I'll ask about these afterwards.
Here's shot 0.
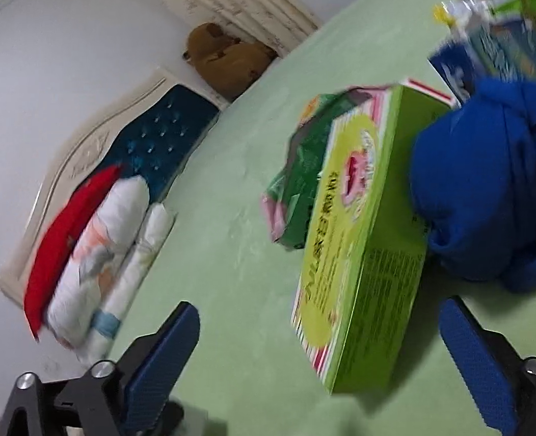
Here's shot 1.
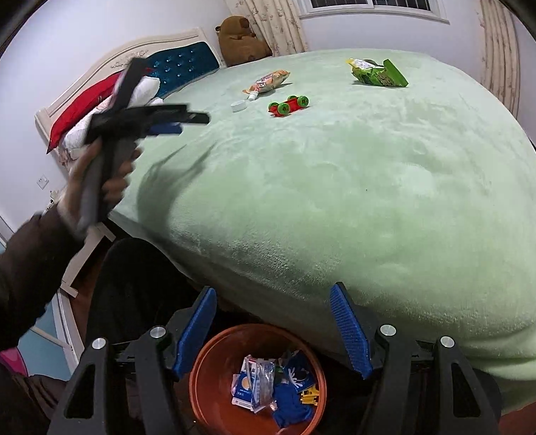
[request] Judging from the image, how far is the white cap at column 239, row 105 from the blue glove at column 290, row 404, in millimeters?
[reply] 616 mm.
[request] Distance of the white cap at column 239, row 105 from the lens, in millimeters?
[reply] 420 mm.
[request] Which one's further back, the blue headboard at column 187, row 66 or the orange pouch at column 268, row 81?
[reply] The blue headboard.
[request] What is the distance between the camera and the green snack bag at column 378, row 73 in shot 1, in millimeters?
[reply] 344 mm.
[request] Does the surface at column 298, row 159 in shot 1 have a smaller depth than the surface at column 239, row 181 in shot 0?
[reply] Yes.
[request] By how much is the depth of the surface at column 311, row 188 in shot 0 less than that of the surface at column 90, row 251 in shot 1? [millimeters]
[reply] 846 mm.
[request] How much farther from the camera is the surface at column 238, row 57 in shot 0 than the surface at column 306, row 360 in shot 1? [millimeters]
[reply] 1769 mm.
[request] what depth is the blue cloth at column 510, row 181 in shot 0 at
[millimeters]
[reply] 92 mm.
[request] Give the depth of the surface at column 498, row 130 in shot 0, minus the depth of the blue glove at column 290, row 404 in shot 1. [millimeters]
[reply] -210 mm.
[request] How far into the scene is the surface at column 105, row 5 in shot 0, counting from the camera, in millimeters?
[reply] 1837 mm.
